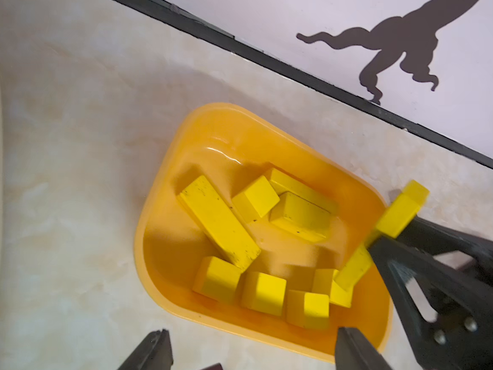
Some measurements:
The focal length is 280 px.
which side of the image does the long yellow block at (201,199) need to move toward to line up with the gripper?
Right
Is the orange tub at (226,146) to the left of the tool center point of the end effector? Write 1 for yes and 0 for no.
1
